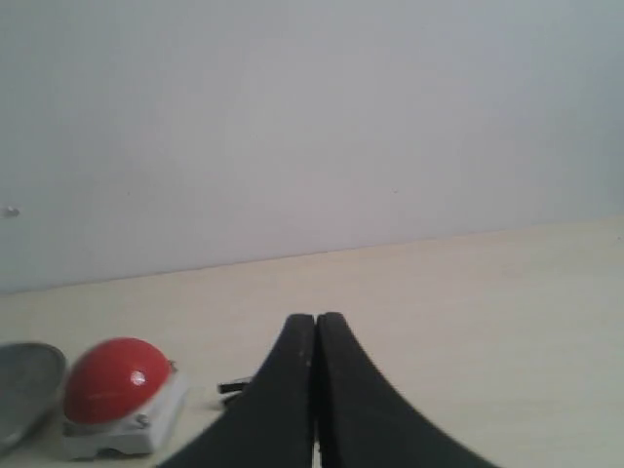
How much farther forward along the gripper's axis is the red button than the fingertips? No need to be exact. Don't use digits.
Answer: Twenty-three centimetres.
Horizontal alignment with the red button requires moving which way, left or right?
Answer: Left.
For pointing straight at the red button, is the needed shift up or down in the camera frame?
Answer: Down.
